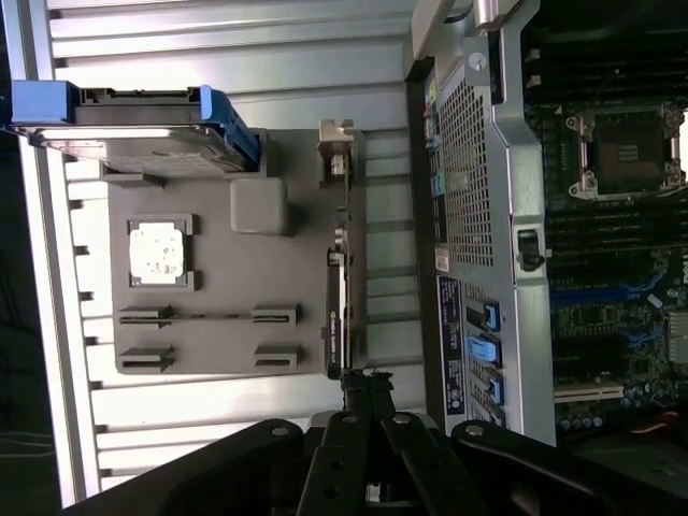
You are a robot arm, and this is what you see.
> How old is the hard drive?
Can't tell from the photo.
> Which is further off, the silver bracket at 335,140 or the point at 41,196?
the point at 41,196
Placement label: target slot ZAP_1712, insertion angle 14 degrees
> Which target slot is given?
The target slot is ZAP_1712.
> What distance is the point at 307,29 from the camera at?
approximately 0.357 meters
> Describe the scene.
A grey fixture on a ribbed metal surface holds computer parts, including a hard drive with blue ends, a square chip and an upright card. To the right is a computer case with its circuit board exposed. Black gripper fingers reach in from the bottom edge.
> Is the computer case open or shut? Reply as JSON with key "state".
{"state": "open"}
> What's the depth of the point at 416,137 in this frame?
approximately 0.346 meters
